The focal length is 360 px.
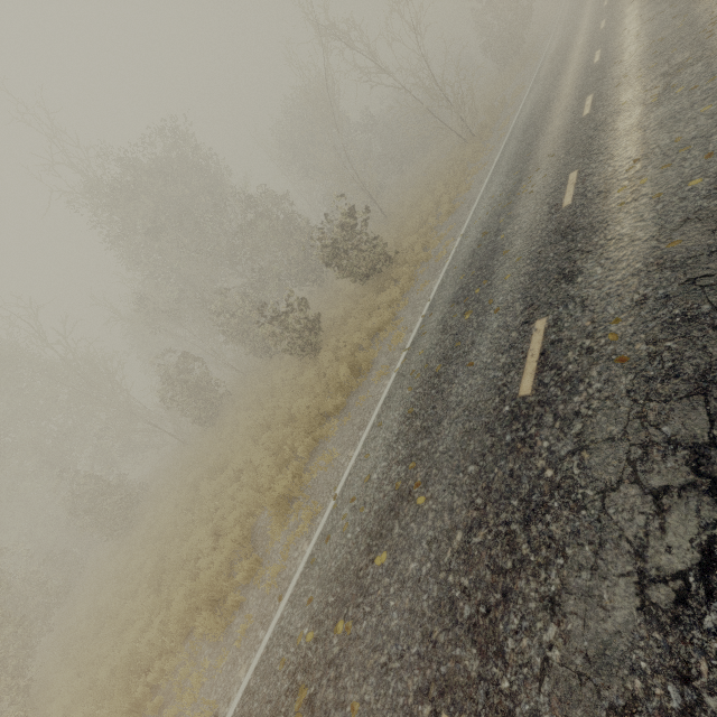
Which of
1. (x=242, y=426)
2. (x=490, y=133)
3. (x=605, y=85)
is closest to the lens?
(x=605, y=85)

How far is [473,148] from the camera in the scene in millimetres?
18422

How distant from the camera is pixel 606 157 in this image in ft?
25.0

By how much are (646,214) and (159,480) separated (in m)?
26.2

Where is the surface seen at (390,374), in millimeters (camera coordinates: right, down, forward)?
(794, 404, 8914)

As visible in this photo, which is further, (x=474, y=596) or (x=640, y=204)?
(x=640, y=204)

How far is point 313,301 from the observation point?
25.1m

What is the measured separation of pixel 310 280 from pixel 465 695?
22.9m

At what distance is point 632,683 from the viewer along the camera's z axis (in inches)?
96.8

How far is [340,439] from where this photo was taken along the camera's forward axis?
28.5ft

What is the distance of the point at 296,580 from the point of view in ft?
19.9

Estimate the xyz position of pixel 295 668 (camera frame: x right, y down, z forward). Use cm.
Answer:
(-84, 411, 476)

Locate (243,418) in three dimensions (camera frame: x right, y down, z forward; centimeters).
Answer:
(-515, 269, 1606)

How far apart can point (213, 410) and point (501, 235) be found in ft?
59.9

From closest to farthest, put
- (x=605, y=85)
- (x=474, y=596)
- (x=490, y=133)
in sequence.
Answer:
(x=474, y=596)
(x=605, y=85)
(x=490, y=133)

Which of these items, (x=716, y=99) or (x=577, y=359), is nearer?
(x=577, y=359)

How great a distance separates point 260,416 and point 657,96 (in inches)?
574

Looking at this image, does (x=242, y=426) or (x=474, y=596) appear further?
(x=242, y=426)

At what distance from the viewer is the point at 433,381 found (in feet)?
22.6

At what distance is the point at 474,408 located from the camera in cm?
546

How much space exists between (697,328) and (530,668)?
3671 mm

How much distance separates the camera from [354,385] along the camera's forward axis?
9.91m
